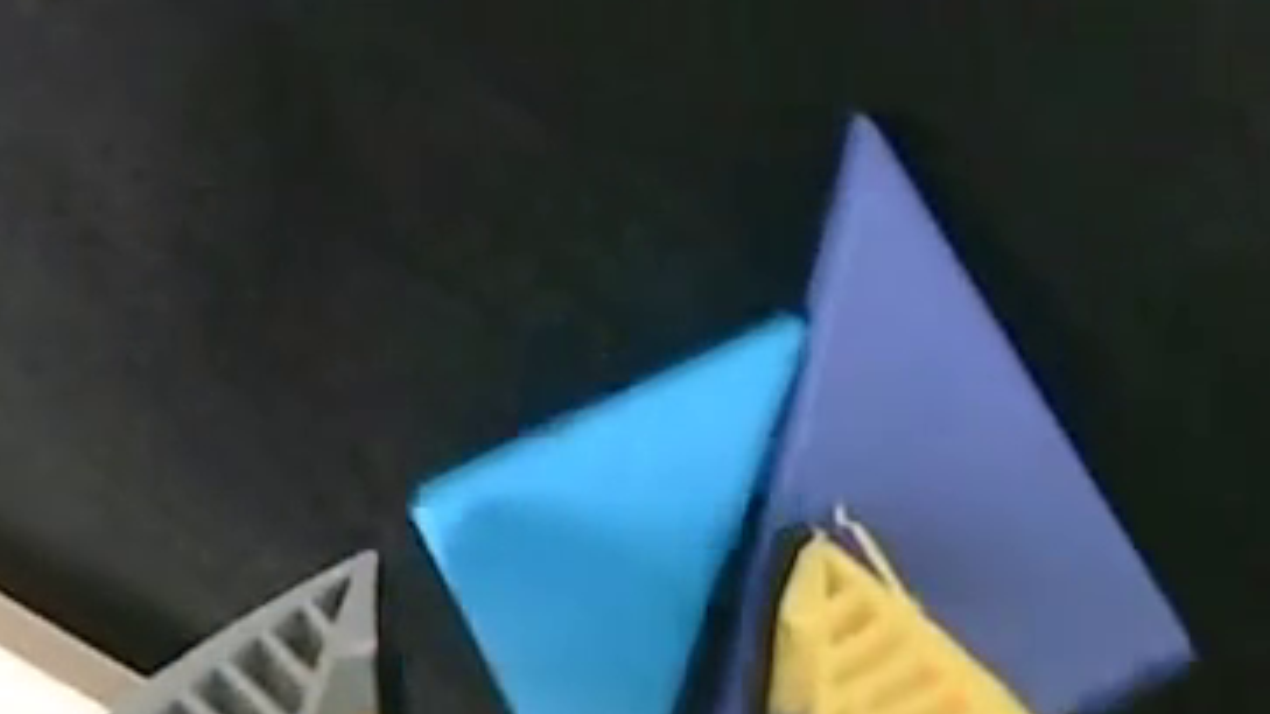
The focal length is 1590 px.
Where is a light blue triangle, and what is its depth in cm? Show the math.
Position in the image: (575, 540)
Edge pixels: (419, 498), (709, 600)
Apparent size = √((709 − 419)² + (600 − 498)²) = 307 px
Physical size ≈ 2.4 cm
Distance from the camera = focal length × physical size ÷ apparent size = 1590 × 2.4 ÷ 307 = 12.4 cm
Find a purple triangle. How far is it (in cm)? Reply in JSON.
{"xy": [918, 425], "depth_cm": 12.0}
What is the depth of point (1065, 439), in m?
0.119
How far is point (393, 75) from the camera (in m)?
0.128
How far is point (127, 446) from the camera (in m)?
0.134
